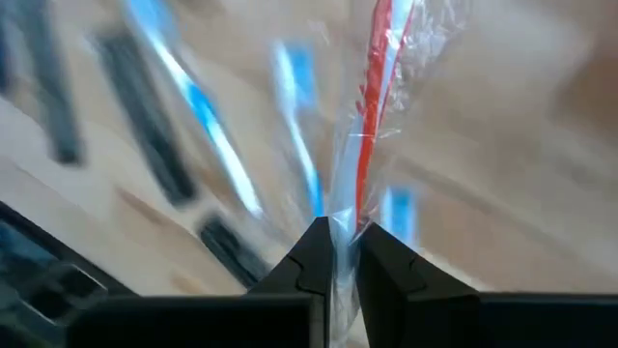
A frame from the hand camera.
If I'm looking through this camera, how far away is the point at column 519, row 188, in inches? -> 6.5
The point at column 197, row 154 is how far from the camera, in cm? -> 21.8
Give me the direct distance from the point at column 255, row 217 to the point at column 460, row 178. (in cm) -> 13.3
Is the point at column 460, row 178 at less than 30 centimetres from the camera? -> Yes.
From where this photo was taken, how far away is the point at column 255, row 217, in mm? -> 218
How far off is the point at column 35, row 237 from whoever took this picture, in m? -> 0.295
